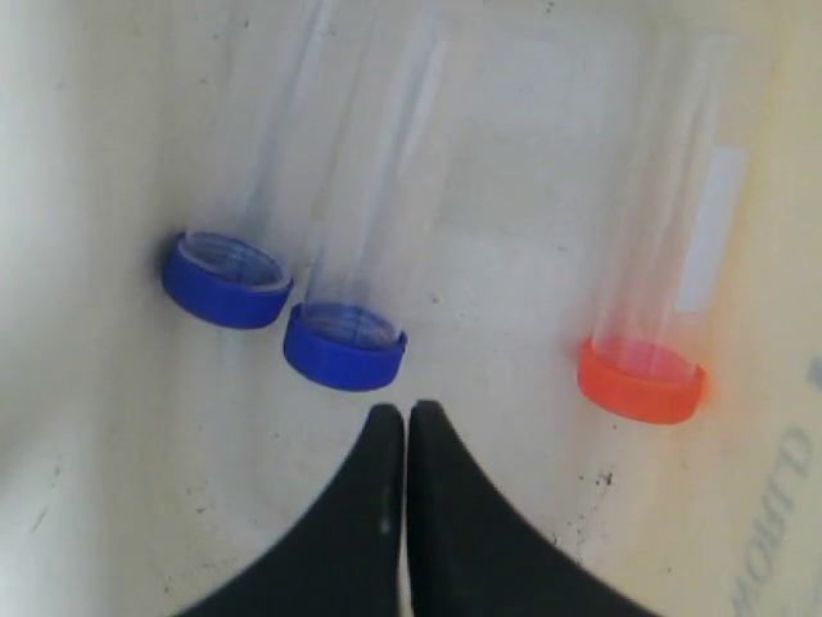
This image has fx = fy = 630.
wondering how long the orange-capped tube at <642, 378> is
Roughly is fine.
around 11 centimeters
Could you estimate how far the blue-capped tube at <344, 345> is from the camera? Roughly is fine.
About 17 centimeters from the camera.
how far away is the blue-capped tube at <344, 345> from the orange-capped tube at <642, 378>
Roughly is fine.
The distance is about 8 centimeters.
